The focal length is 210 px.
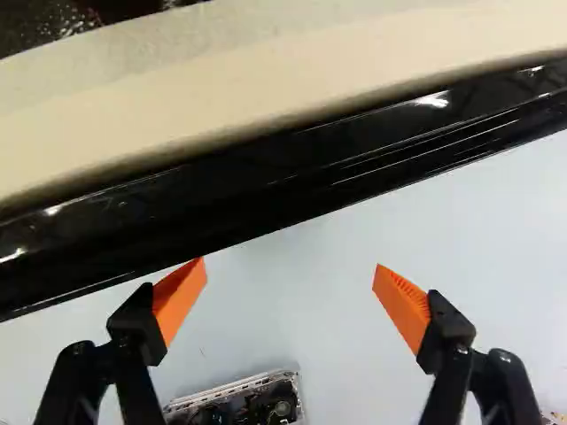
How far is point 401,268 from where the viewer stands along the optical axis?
3.100 ft

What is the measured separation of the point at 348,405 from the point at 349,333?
312 mm

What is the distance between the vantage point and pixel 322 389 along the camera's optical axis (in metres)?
0.886

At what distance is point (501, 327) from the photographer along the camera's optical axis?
1010mm

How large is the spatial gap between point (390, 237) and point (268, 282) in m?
0.567

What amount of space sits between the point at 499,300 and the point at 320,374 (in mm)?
933

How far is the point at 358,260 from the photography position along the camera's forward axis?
0.920 m

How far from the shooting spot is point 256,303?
85.3 centimetres

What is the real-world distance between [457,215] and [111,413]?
165.4cm

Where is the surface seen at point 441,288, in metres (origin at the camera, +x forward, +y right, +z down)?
(0.974, 0.685, 0.298)

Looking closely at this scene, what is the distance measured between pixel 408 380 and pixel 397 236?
2.115 ft

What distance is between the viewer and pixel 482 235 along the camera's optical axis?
100.5 centimetres

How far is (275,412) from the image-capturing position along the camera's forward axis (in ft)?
2.407

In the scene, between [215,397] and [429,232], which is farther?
[429,232]

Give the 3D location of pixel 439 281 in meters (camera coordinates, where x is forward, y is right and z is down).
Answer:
(0.975, 0.677, 0.265)

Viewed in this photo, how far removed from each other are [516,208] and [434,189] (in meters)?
0.461

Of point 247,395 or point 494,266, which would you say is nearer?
point 247,395

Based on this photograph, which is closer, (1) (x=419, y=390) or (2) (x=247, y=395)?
(2) (x=247, y=395)

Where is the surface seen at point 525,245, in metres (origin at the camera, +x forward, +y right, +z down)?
(1.031, 1.161, 0.109)

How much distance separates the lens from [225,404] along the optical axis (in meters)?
0.787

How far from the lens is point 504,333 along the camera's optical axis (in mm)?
1011
